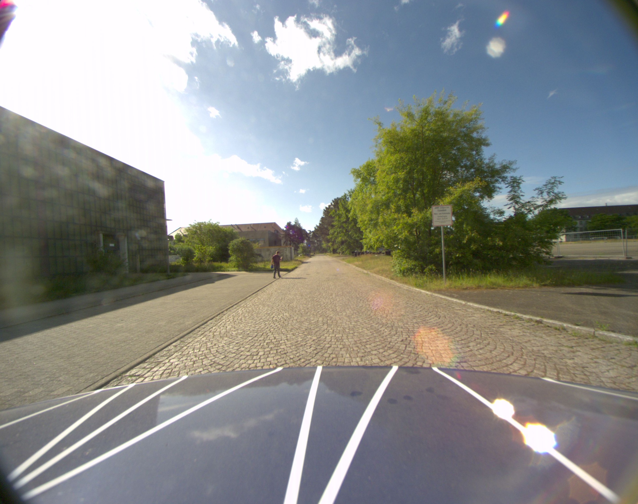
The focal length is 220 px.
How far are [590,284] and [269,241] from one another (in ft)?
252

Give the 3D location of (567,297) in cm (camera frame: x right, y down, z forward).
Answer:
(694, 121, 628)

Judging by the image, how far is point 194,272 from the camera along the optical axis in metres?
20.2

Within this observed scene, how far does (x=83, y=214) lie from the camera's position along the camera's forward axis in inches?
657

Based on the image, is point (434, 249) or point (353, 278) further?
point (353, 278)

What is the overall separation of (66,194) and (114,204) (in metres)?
3.60

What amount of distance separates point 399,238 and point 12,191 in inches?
850

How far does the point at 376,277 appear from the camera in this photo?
44.2ft

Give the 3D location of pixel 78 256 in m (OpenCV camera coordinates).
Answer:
(-17.49, 0.13, 16.19)

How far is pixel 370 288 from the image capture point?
9911 millimetres

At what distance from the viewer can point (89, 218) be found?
1713 cm

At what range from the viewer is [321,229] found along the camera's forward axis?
60374 millimetres

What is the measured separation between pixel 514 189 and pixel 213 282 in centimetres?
1592

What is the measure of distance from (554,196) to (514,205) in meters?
1.22

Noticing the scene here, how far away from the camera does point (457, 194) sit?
27.6 ft

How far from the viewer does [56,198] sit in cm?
1505

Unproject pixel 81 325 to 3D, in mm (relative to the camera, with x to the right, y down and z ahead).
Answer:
(-6144, 1818, 5771)

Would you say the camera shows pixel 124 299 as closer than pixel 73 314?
No

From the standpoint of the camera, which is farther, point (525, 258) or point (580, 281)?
point (525, 258)

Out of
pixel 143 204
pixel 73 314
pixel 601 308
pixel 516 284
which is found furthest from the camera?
pixel 143 204

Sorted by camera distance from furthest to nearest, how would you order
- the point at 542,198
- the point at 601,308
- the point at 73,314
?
the point at 542,198, the point at 73,314, the point at 601,308

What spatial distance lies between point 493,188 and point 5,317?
57.6ft

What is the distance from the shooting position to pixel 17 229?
42.7 feet
